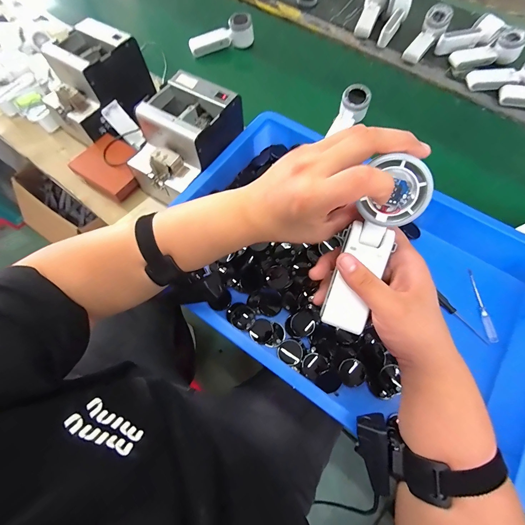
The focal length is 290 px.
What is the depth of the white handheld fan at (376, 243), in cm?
26.0
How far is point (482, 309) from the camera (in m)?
0.455
